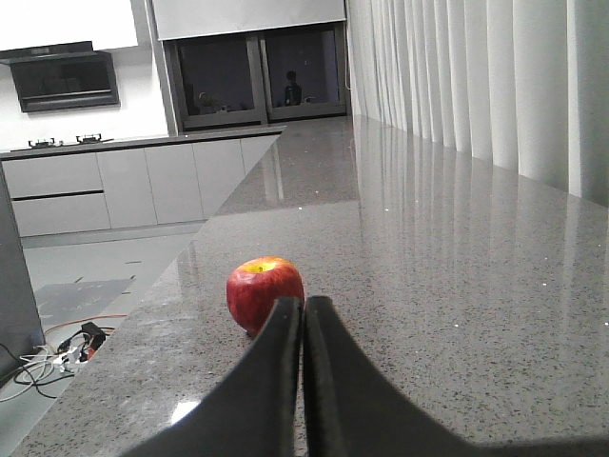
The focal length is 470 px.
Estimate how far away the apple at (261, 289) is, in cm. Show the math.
Real span ≈ 7.1 cm
Edge pixels: (230, 313), (294, 265)
Span in pixels = √((294 - 230)² + (313 - 265)²) = 80 px
Depth = focal length · real span / span in pixels = 470 · 7.1 / 80 = 41.7 cm
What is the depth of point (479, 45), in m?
1.127
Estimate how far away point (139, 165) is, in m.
3.934
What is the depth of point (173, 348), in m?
0.429
